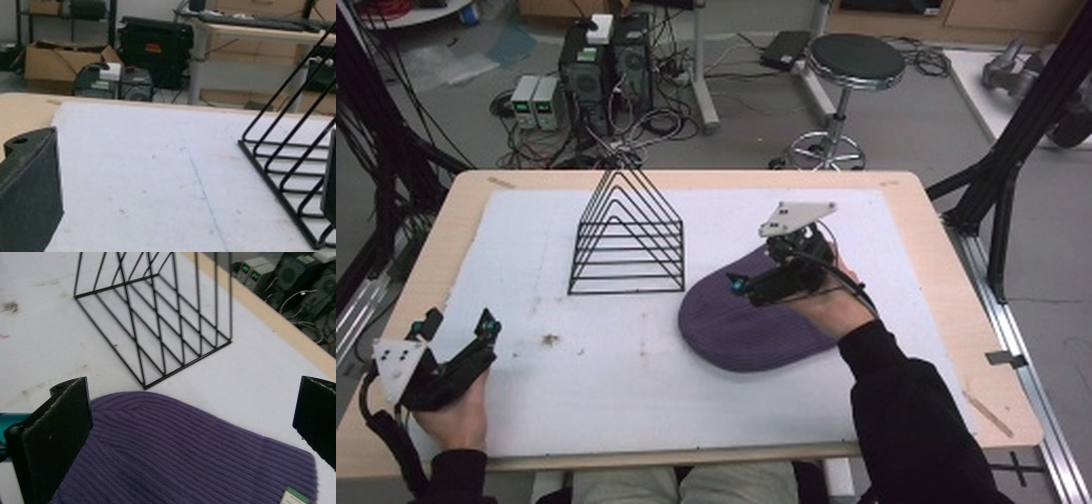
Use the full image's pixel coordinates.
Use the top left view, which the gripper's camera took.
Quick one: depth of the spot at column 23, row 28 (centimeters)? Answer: 303.3 cm
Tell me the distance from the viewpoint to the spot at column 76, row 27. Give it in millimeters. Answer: 3059 mm
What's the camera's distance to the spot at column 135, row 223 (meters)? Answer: 0.240 m
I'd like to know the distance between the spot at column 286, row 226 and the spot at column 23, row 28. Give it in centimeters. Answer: 316.2 cm
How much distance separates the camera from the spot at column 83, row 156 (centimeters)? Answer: 31.9 cm
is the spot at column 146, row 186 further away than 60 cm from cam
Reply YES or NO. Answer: NO
